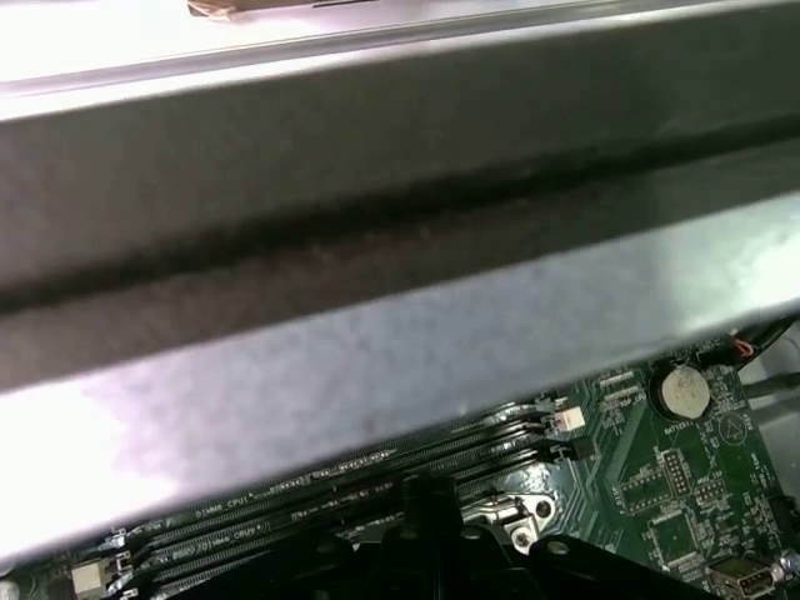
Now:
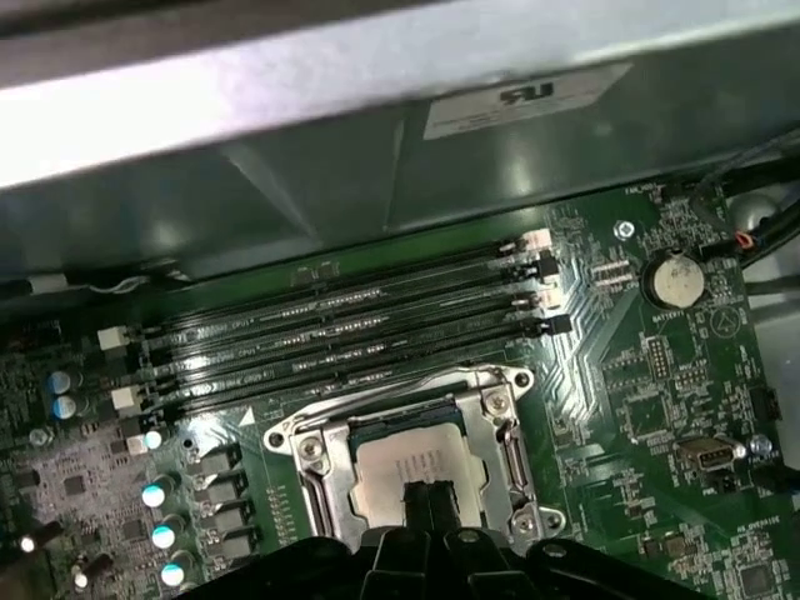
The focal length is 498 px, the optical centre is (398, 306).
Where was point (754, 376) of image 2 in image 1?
[770, 485]
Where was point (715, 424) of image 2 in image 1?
[742, 541]
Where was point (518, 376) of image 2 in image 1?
[539, 506]
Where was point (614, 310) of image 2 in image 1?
[626, 425]
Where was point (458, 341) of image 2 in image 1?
[474, 472]
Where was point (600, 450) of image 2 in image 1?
hidden
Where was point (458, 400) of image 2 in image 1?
hidden
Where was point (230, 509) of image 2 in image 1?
out of view
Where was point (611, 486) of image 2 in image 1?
out of view
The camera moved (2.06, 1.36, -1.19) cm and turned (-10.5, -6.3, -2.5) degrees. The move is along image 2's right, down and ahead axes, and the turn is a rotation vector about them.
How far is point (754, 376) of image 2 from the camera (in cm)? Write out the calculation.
Same point in image 1: (770, 485)
Lens distortion: small
Without the rotation = (770, 485) rotated by (10.5, 6.3, 2.5) degrees = (833, 416)
Shift in x = 833 - 754 = 79 px
Pixels from centre = 833 - 398 = 435 px
Depth = (focal length * move right - pixels from centre * move ahead) / shift = (498 * 2.06 - 435 * (-1.19)) / 79 = (1025.88 - (-517.65)) / 79 = 1543.53 / 79 = 19.5 cm
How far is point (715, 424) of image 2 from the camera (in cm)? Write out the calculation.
Same point in image 1: (742, 541)
Lens distortion: small
Without the rotation = (742, 541) rotated by (10.5, 6.3, 2.5) degrees = (791, 467)
Shift in x = 791 - 715 = 76 px
Pixels from centre = 791 - 398 = 393 px
Depth = (focal length * move right - pixels from centre * move ahead) / shift = (498 * 2.06 - 393 * (-1.19)) / 76 = (1025.88 - (-467.67)) / 76 = 1493.55 / 76 = 19.7 cm
